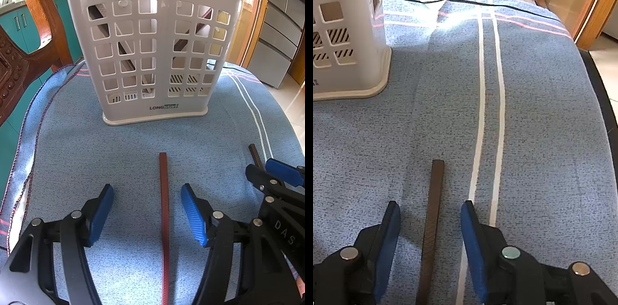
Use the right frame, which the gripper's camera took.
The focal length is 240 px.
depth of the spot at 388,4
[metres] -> 0.204 m
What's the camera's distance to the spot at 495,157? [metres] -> 0.144 m
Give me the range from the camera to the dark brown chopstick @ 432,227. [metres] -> 0.122 m
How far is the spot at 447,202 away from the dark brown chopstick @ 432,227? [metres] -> 0.017 m
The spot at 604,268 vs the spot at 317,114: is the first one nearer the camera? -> Yes
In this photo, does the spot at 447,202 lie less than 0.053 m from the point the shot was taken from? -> No
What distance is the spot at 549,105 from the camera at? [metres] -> 0.162 m
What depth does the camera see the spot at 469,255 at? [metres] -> 0.093 m
